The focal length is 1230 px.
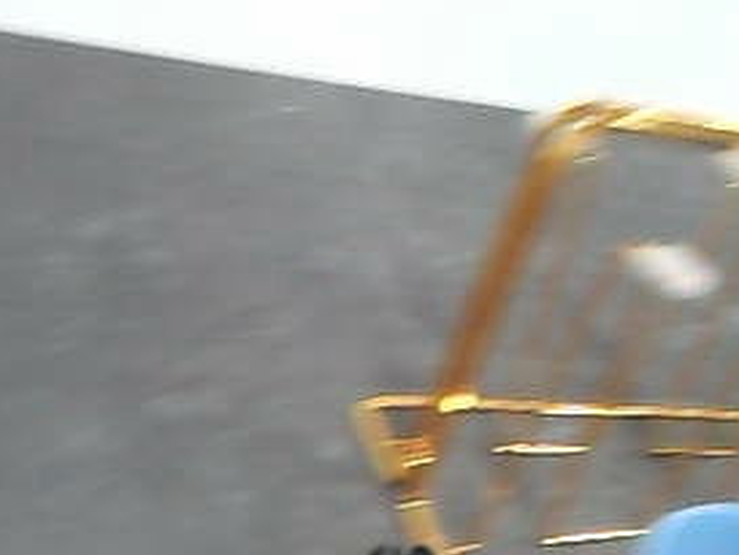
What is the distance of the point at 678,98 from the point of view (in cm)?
93.8

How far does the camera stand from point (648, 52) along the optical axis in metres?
0.91

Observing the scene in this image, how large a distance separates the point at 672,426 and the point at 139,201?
27.9cm

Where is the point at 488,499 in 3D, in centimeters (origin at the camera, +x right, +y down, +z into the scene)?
(4.7, 8.9, 48.5)

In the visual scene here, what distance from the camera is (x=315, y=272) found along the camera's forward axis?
23.60 inches

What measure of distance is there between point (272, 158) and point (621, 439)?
0.26 m

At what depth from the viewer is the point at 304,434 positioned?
0.49m

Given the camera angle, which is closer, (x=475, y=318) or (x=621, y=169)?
(x=475, y=318)

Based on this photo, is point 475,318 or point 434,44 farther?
point 434,44

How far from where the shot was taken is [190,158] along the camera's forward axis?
2.174ft

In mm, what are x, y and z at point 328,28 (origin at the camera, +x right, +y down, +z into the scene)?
(-26, -161, 808)

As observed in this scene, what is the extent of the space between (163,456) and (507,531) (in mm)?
134

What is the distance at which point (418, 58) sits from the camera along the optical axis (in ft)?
2.77

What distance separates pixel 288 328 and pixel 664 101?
19.33 inches

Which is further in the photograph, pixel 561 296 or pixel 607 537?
pixel 561 296

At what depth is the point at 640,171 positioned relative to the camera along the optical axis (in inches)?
32.48

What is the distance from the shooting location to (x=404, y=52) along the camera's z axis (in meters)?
0.84

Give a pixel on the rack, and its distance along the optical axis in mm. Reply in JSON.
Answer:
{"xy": [705, 364], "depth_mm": 630}
